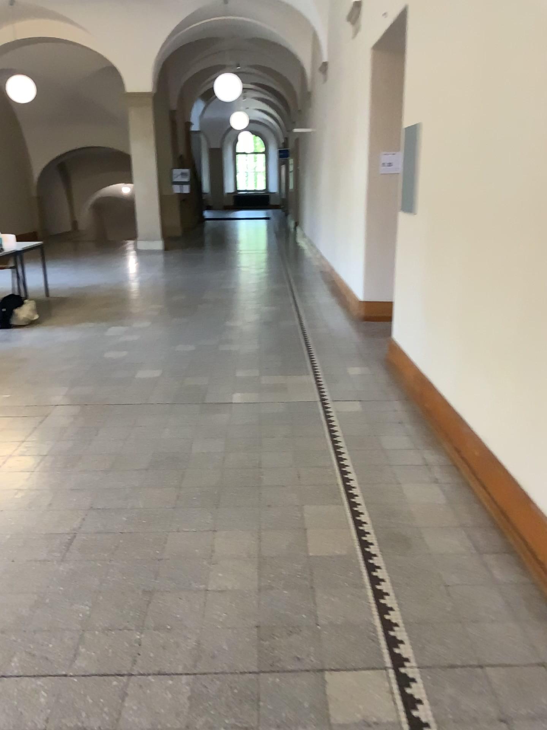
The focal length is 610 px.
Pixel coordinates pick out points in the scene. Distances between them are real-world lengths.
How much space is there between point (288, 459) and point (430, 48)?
2737 mm

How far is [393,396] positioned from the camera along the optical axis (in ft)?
14.2

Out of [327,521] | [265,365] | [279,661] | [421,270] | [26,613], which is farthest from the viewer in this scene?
[265,365]

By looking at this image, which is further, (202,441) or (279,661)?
(202,441)

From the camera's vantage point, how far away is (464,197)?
312 cm

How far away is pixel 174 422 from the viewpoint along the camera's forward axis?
3.87 metres

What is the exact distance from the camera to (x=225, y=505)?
289 cm

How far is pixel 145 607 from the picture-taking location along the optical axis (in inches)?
86.1

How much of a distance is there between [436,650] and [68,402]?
10.0 feet

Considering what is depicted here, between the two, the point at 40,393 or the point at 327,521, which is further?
the point at 40,393

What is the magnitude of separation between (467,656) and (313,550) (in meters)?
0.74

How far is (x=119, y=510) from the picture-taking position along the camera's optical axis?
111 inches

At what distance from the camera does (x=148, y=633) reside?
6.76ft

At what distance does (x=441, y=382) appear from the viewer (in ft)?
11.8

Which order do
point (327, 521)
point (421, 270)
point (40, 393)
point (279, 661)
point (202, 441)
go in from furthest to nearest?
point (40, 393) → point (421, 270) → point (202, 441) → point (327, 521) → point (279, 661)

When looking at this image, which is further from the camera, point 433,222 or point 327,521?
point 433,222

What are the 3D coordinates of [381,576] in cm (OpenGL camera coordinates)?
(42, -84, -234)

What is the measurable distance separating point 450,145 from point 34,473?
2853 mm

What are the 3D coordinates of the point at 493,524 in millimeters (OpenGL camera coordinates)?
(969, -736, -2668)

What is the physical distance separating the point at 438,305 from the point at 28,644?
8.89ft

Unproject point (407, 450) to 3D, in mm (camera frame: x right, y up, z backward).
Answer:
(770, -533, -3461)

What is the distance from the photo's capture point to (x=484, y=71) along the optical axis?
2.82m

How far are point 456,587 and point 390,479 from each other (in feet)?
2.88
